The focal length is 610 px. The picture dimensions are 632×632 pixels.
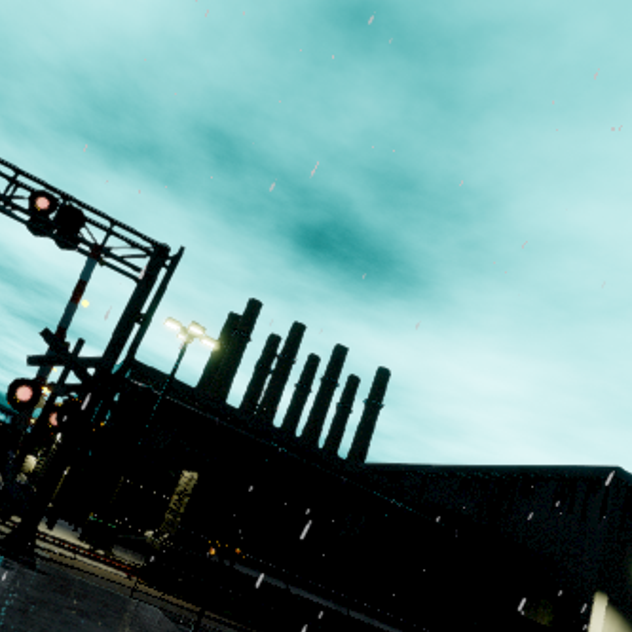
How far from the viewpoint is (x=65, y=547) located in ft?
63.3

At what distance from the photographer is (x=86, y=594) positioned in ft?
41.7

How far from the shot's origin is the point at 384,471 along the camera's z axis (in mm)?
63773

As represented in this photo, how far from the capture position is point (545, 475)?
150 feet

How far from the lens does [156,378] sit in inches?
1515

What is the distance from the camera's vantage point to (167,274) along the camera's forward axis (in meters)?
16.5

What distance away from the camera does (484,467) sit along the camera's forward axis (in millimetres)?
51092

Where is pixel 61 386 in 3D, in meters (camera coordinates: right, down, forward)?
(-5.94, 1.66, 13.34)

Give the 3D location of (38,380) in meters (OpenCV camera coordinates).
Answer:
(-6.41, 1.51, 13.16)

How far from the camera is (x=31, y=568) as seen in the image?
1304 centimetres

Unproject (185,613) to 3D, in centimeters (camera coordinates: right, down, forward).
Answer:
(-366, 818, 1598)

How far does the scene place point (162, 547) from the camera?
67.5ft
